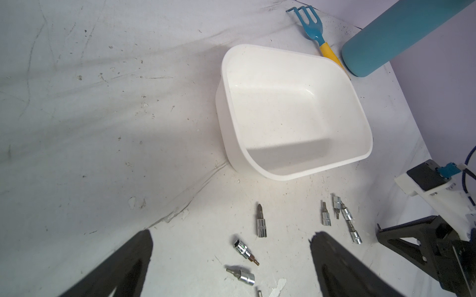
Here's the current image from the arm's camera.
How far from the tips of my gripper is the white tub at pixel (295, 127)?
~9.4in

